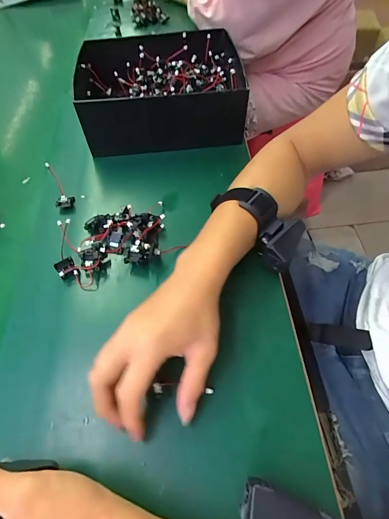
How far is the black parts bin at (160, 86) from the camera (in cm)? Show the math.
Edge pixels: (73, 93), (248, 93)
True size ≈ 26.5 cm
Size in the image = 248 - 73 = 175 px
Focal length ≈ 310 px
Depth = focal length · true size / size in the image = 310 · 26.5 / 175 = 46.9 cm
